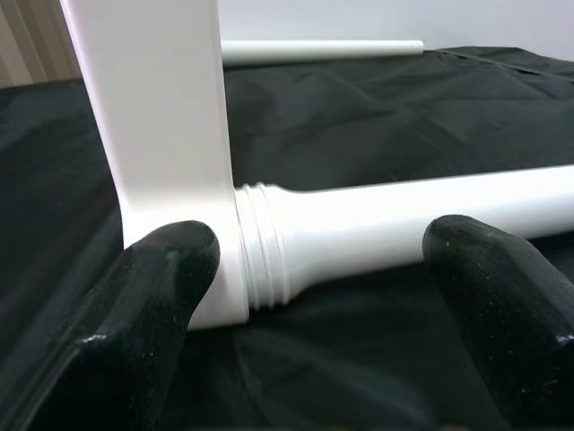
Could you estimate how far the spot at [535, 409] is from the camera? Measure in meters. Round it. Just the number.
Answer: 0.06
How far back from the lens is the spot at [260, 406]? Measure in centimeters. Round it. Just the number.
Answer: 11
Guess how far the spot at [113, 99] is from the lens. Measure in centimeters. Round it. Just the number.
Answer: 10
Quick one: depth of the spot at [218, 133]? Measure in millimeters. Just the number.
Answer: 113
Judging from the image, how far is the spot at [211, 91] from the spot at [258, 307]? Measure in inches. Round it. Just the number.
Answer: 3
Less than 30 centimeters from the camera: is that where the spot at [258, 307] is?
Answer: yes
